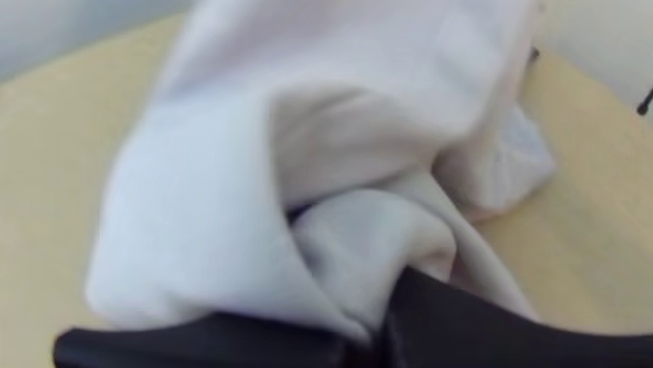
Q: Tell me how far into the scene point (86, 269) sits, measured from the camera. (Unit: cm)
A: 28.9 cm
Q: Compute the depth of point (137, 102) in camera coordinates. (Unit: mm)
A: 397 mm
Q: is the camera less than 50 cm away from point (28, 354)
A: yes
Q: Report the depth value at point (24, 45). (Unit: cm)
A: 48.7 cm
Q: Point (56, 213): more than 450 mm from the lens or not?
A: no
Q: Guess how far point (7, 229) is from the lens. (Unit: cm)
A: 29.5 cm
